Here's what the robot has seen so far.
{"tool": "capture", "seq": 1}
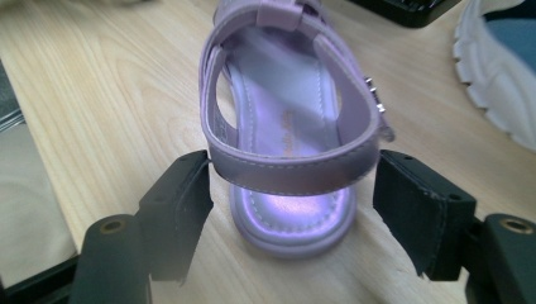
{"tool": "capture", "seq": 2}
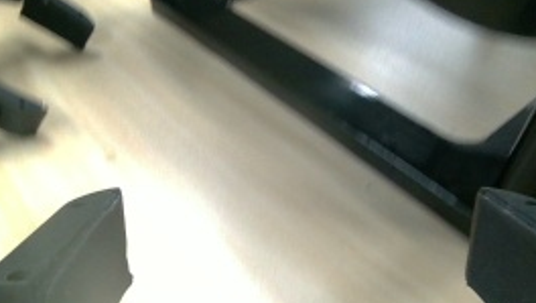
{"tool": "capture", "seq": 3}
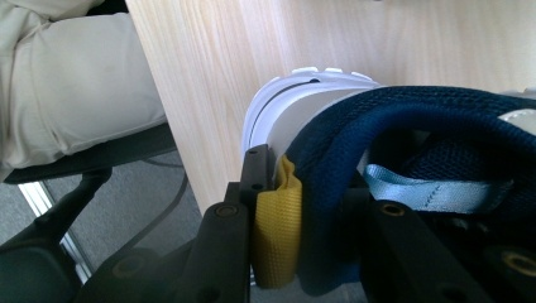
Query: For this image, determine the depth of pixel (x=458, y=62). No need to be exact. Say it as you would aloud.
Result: twenty-nine centimetres
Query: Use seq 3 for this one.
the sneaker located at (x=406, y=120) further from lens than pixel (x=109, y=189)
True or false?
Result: false
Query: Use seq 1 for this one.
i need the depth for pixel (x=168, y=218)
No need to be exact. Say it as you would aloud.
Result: seven centimetres
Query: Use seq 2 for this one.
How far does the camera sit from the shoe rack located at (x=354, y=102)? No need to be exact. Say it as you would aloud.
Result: twenty-one centimetres
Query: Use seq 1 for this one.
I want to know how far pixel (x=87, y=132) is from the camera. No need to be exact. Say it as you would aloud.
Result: seventeen centimetres
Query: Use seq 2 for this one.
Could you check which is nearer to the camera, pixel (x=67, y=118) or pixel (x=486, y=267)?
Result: pixel (x=486, y=267)
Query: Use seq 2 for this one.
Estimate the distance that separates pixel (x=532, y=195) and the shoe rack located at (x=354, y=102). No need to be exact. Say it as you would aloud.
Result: nine centimetres
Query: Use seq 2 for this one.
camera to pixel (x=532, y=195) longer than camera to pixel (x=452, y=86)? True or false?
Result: false
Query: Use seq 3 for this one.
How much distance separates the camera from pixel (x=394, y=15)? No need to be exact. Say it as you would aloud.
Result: twenty-seven centimetres
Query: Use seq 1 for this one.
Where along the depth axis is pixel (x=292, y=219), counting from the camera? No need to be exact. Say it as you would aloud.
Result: ten centimetres
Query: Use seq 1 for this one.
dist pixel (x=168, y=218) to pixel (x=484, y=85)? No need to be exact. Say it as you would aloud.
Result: sixteen centimetres
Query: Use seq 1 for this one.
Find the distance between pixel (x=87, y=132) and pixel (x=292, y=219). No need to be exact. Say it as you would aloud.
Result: fourteen centimetres
